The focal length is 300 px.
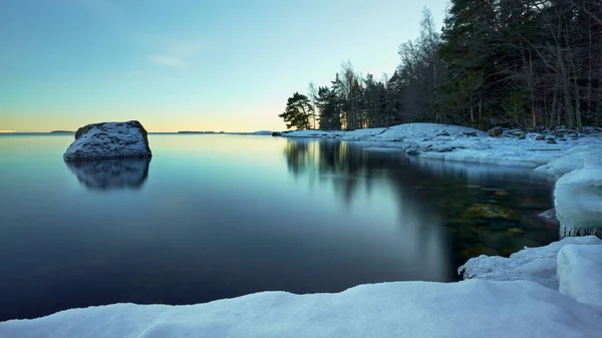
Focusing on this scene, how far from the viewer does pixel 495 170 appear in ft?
42.6

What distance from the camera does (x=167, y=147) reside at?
3450cm

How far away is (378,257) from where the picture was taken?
14.3 feet

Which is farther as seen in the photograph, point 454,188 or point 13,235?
point 454,188

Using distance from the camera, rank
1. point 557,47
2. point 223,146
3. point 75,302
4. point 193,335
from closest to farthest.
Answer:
point 193,335 → point 75,302 → point 557,47 → point 223,146

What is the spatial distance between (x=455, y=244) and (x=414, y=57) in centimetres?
4545

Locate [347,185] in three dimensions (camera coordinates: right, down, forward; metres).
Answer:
(1.66, 0.57, 10.77)

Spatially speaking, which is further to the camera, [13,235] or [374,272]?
[13,235]

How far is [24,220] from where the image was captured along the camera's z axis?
604 cm

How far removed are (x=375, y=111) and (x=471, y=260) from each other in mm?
55528

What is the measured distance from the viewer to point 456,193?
8.69m

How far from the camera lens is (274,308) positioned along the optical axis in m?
2.06

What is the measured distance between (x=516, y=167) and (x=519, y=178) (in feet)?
10.1

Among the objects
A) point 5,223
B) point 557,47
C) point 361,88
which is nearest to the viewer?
point 5,223

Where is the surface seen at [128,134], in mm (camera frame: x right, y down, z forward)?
(-10283, -2039, 18062)

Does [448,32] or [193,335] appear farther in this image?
[448,32]

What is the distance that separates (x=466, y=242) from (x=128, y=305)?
4697 mm

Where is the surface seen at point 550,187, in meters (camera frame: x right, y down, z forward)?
(7.51, 0.54, 9.11)

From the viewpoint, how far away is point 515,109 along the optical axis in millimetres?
22250

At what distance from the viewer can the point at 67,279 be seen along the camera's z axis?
3527 mm

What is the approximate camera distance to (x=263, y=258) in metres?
4.27

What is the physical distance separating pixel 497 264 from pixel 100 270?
4.87 m

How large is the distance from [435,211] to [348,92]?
61.8 metres
